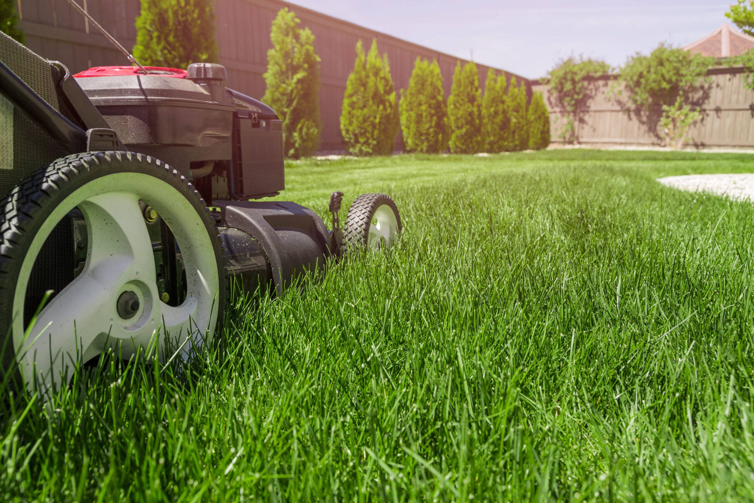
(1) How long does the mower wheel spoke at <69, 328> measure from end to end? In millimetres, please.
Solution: about 126 millimeters
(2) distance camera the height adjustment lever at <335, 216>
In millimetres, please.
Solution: about 1446 millimeters
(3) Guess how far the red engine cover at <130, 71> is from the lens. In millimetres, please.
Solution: about 1189 millimeters
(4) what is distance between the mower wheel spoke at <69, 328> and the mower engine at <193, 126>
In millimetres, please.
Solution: about 422 millimeters
